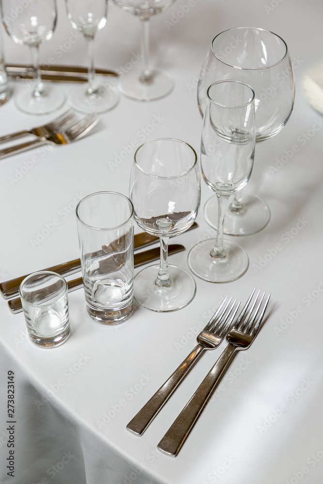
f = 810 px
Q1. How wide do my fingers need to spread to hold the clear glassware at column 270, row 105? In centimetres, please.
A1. about 9.8cm

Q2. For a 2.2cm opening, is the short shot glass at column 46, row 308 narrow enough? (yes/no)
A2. no

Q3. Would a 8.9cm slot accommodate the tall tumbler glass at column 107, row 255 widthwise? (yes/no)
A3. yes

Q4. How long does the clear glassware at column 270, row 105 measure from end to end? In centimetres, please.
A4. about 21.3cm

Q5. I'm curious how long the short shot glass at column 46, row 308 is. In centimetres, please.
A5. about 7.1cm

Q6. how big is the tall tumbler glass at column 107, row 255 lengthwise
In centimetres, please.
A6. about 12.4cm

